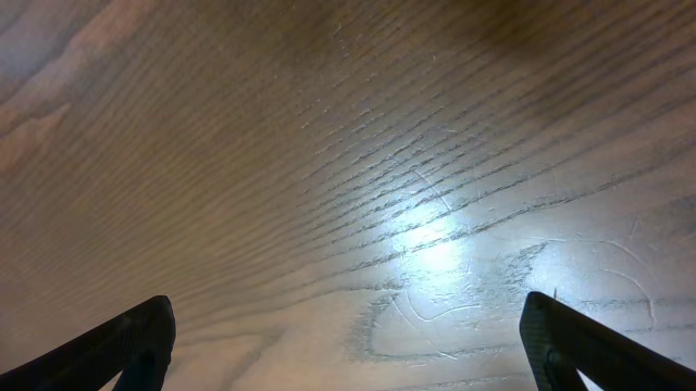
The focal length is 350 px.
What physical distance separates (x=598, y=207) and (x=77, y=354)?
0.569ft

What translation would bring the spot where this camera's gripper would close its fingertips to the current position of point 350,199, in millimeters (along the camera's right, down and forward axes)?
(3, -32, 78)

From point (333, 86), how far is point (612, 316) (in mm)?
164

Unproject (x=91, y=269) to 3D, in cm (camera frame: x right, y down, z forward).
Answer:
(-18.6, 5.6, 25.7)

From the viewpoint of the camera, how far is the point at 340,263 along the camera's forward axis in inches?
7.52

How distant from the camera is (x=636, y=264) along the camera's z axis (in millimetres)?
148

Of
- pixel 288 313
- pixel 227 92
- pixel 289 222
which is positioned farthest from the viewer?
pixel 288 313

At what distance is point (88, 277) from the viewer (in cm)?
26.1

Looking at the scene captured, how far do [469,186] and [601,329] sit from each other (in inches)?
3.49

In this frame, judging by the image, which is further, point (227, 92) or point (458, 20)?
point (227, 92)

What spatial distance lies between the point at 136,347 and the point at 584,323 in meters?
0.098

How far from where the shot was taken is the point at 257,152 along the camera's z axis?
17.7 cm

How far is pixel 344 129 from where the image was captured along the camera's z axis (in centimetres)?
16.0

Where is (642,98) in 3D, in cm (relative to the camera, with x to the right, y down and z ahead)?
(10.5, -3.4, 12.4)

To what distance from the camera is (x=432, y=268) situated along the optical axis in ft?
0.578

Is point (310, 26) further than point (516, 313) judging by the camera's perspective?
No

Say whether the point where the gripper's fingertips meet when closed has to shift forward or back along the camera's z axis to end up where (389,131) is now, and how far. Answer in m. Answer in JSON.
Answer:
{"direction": "forward", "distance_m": 0.059}

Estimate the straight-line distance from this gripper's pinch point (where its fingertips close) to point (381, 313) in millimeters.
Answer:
109

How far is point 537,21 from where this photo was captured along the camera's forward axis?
12.3cm

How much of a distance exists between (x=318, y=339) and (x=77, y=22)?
0.217 meters

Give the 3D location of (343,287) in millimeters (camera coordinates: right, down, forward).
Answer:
(-1, 52, 197)

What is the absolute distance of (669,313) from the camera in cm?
15.2

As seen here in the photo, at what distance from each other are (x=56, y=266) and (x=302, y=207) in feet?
0.732

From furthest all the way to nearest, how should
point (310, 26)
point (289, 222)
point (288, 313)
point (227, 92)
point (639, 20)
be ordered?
1. point (288, 313)
2. point (289, 222)
3. point (227, 92)
4. point (310, 26)
5. point (639, 20)

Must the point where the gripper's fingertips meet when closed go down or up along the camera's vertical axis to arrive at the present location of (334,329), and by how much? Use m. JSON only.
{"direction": "down", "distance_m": 0.047}

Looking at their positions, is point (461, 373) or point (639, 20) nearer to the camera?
point (639, 20)

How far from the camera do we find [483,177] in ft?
0.495
